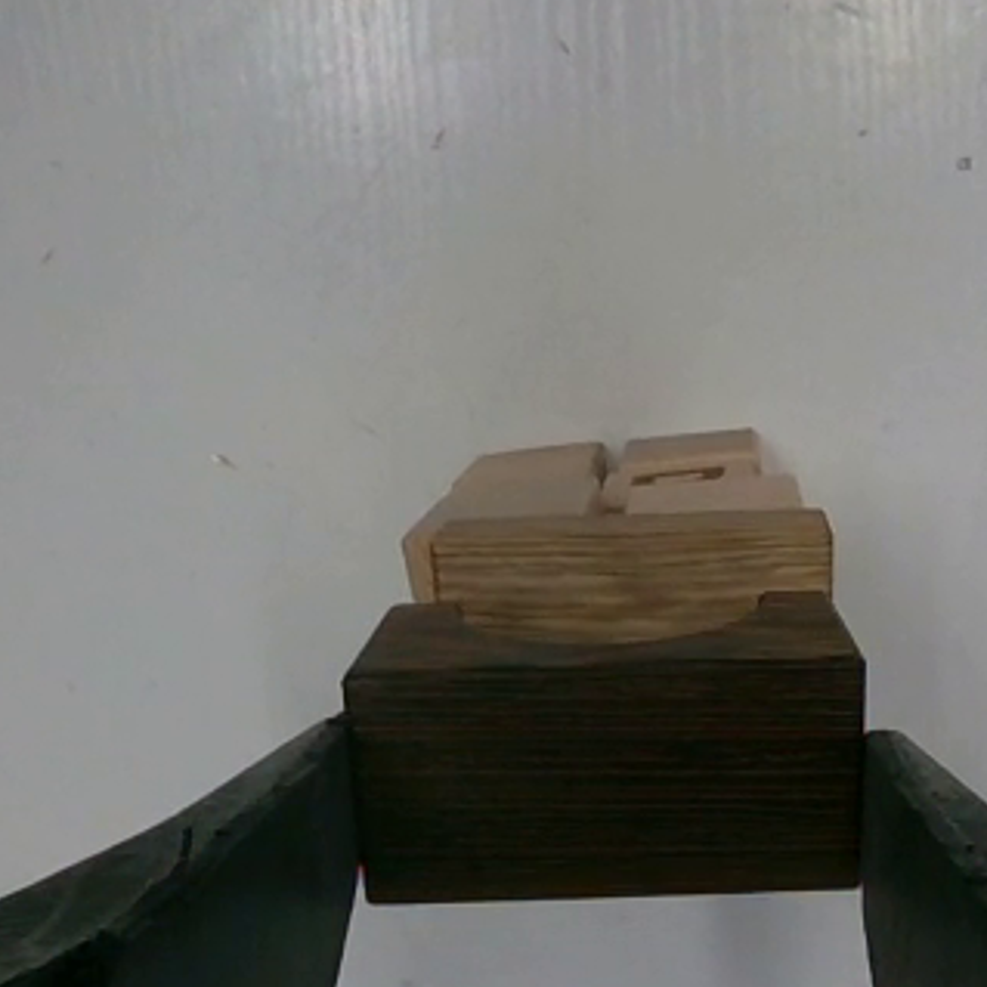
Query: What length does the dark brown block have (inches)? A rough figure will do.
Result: 2 inches.
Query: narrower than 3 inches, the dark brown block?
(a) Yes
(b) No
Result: a
